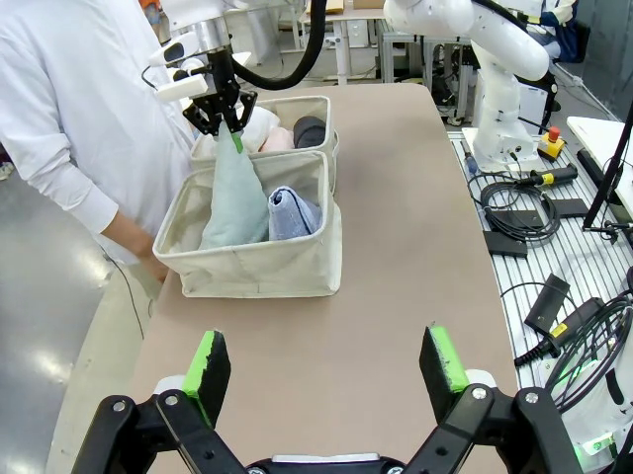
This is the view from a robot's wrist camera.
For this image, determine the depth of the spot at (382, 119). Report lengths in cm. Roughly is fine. Roughly 92cm
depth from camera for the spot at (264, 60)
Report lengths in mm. Roughly 4001mm
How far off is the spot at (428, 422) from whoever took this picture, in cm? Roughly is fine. Roughly 42cm
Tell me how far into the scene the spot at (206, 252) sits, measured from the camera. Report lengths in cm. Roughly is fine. Roughly 50cm
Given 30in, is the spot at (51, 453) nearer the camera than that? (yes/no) No
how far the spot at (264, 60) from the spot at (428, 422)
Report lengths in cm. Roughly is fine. Roughly 442cm
